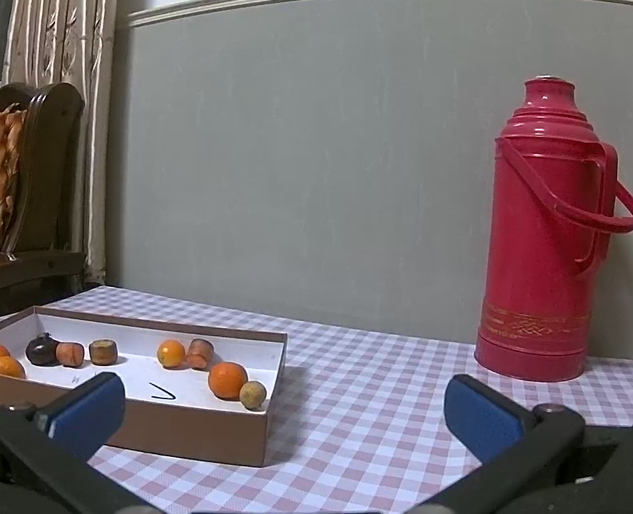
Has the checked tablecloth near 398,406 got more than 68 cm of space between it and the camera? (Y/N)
N

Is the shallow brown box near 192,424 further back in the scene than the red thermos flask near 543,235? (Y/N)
N

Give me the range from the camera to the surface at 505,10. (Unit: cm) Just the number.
66

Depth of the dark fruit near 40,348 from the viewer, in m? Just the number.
0.48

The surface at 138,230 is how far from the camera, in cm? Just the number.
94

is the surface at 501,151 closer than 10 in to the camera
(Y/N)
N

